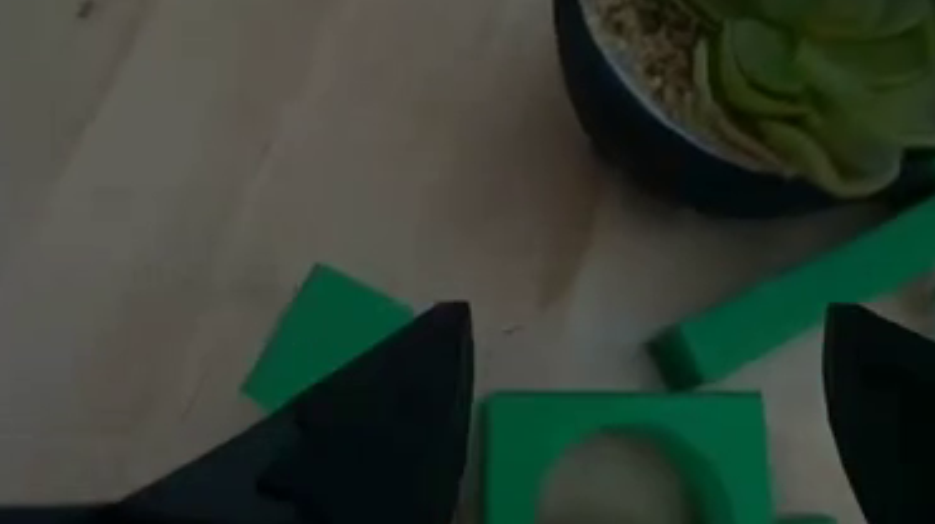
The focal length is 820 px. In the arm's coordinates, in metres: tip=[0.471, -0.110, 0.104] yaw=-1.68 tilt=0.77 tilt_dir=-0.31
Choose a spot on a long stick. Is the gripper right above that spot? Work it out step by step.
Long stick: pixel (827, 283)
Where the gripper would land: (568, 413)
Gap right in the image ≈ 0.065 m
Gap up in the image ≈ 0.034 m
Image right, in the arm's axes = (cos(yaw), sin(yaw)) = (cos(-1.68), sin(-1.68)) = (-0.109, -0.994)
Image up, in the arm's axes = (-sin(yaw), cos(yaw)) = (0.994, -0.109)
Move = gap right · image right + gap up · image up = 0.065 · (-0.109, -0.994) + 0.034 · (0.994, -0.109) = (0.027, -0.068) m
New position = tip + move = (0.471, -0.110) + (0.027, -0.068) = (0.498, -0.178) m
Distance to move = √(0.027² + (-0.068)²) = 0.073 m
Lined up (within 0.02 m)? 0.073 ≥ 0.02, so no
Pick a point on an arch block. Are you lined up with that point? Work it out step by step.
Arch block: pixel (626, 469)
Where the gripper would land: (568, 413)
Gap right in the image ≈ 0.020 m
Gap up in the image ≈ -0.008 m
Image right, in the arm's axes = (cos(yaw), sin(yaw)) = (cos(-1.68), sin(-1.68)) = (-0.109, -0.994)
Image up, in the arm's axes = (-sin(yaw), cos(yaw)) = (0.994, -0.109)
Move = gap right · image right + gap up · image up = 0.020 · (-0.109, -0.994) + (-0.008) · (0.994, -0.109) = (-0.010, -0.019) m
New position = tip + move = (0.471, -0.110) + (-0.010, -0.019) = (0.461, -0.129) m
Distance to move = √((-0.010)² + (-0.019)²) = 0.021 m
Lined up (within 0.02 m)? 0.021 ≥ 0.02, so no
